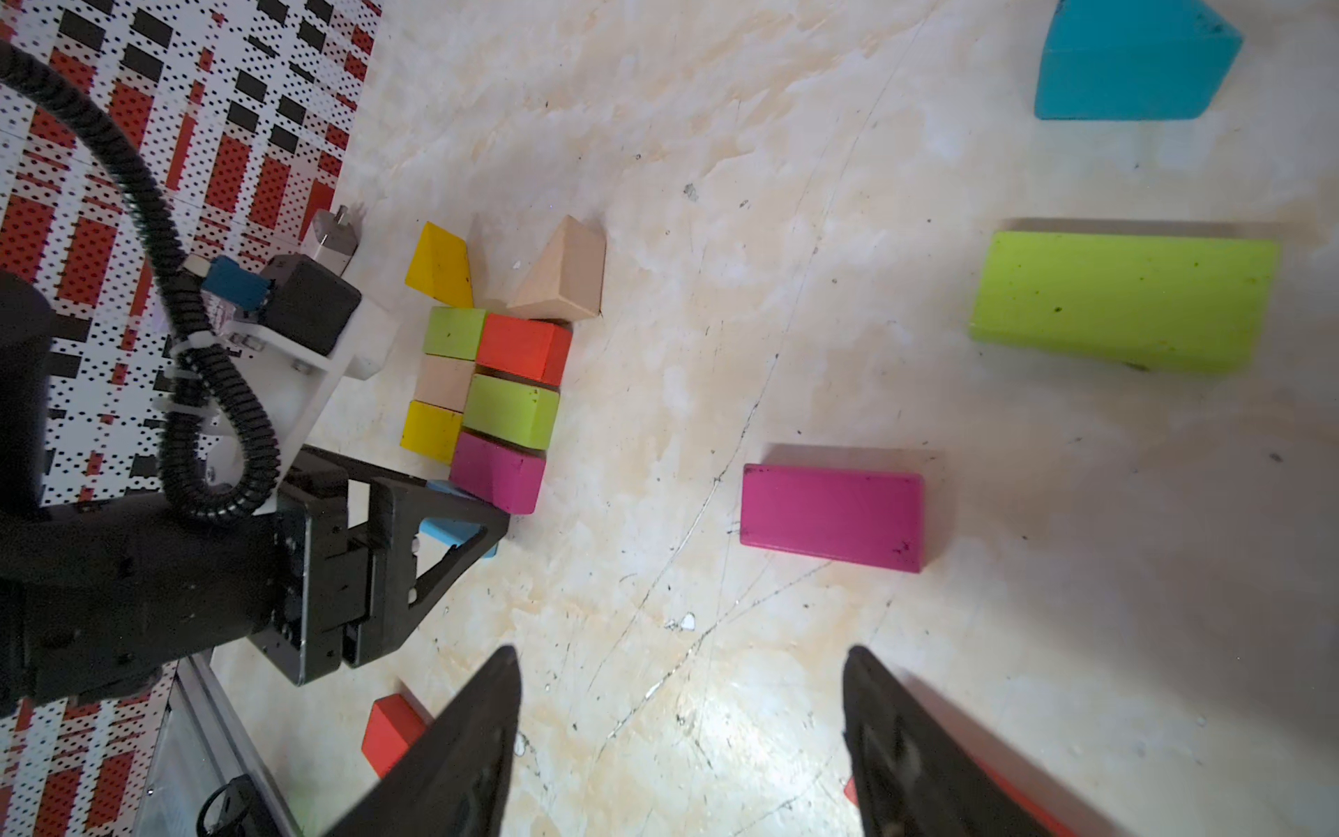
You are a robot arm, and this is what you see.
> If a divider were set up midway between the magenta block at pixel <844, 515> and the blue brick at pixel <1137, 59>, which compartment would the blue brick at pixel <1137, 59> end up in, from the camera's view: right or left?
Right.
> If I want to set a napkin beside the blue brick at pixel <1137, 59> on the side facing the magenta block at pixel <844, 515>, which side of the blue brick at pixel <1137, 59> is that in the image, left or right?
Left.
